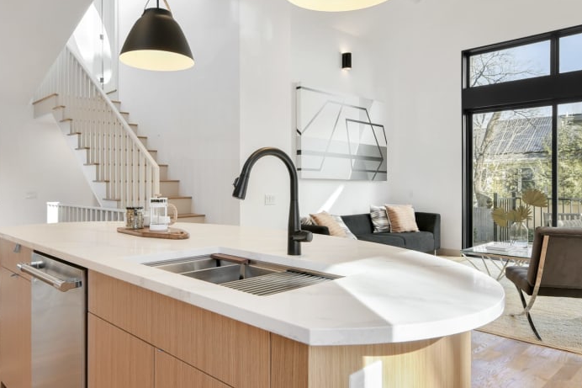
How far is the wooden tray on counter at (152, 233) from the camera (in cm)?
214.6
